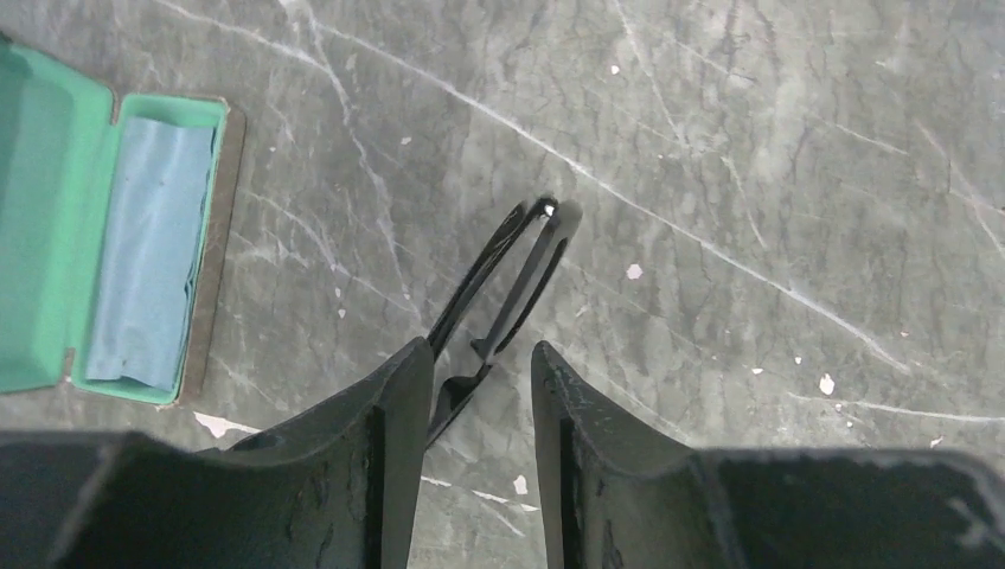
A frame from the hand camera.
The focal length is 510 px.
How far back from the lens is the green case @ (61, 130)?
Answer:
The camera is 253 mm from the green case @ (61, 130).
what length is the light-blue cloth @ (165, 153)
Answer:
It comes to about 135 mm.
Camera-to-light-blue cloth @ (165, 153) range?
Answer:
Close to 273 mm.
